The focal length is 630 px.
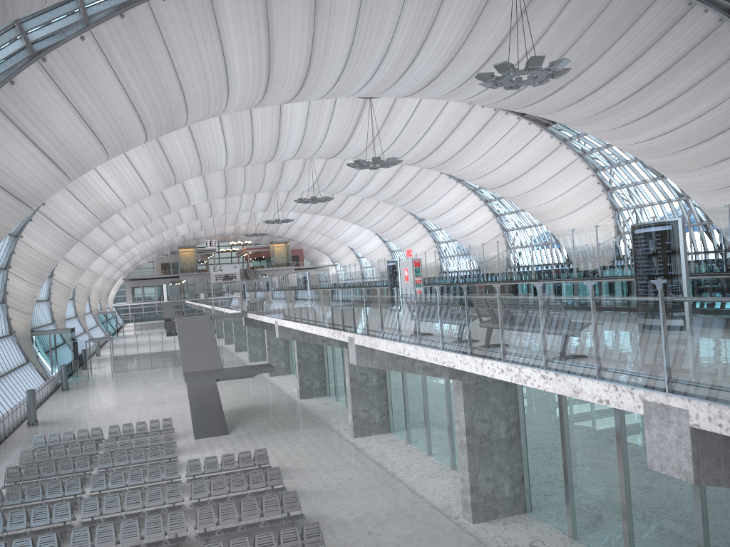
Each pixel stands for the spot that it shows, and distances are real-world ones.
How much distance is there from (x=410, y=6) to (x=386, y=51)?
297 cm

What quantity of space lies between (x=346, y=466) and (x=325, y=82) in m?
19.9

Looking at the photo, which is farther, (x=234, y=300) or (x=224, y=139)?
(x=224, y=139)

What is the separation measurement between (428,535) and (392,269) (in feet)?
31.0

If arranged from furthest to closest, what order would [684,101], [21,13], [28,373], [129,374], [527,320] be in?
[129,374] > [28,373] > [684,101] > [21,13] > [527,320]

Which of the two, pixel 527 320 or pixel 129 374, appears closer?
pixel 527 320

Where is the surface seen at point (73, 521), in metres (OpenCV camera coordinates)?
(-8.23, 7.02, 17.87)

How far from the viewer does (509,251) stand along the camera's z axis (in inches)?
784

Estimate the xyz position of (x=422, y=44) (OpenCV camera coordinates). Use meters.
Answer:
(2.81, -11.23, 30.97)

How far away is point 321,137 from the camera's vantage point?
48.9 m

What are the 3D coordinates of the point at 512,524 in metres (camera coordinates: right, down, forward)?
(3.67, 6.24, 15.69)

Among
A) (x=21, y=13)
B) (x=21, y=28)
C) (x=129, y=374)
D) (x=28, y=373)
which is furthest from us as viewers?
(x=129, y=374)

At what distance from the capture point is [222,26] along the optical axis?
25953 mm

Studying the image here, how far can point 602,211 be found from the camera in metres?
56.3

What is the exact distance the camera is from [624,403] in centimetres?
640

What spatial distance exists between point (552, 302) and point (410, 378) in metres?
16.5

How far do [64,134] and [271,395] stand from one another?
17644 mm

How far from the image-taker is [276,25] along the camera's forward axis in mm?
26979

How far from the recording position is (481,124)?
49883mm

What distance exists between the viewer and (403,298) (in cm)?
1189

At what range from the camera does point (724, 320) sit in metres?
5.18

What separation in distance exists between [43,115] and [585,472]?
23.3m

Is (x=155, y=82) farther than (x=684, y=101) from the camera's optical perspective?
No
